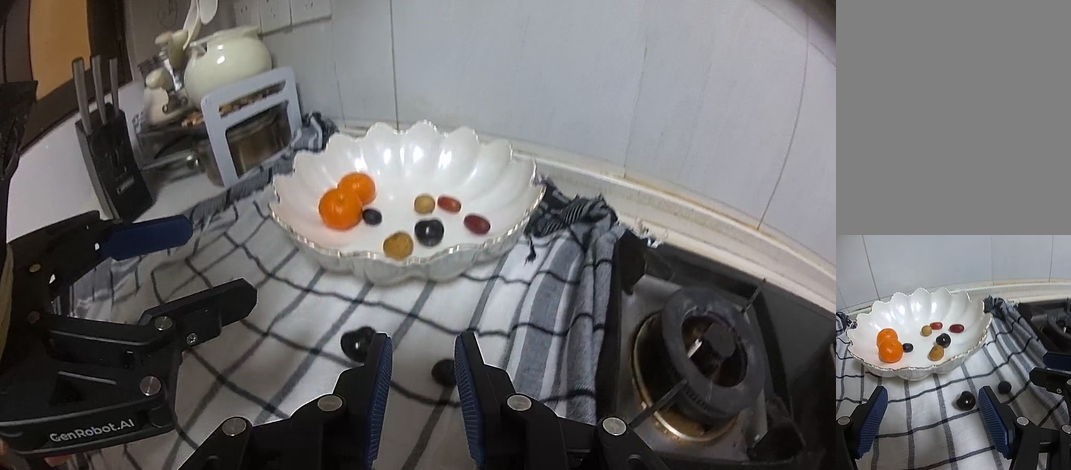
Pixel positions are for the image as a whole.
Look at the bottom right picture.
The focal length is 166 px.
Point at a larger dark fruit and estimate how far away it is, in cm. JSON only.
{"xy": [965, 401], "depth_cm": 21.7}
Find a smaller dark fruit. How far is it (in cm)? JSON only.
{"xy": [1004, 386], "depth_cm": 23.5}
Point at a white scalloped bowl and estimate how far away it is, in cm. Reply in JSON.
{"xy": [908, 374], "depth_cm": 22.2}
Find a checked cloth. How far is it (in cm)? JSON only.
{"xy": [929, 445], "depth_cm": 19.1}
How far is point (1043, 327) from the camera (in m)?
0.32
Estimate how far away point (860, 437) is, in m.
0.07
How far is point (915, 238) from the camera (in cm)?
35.3
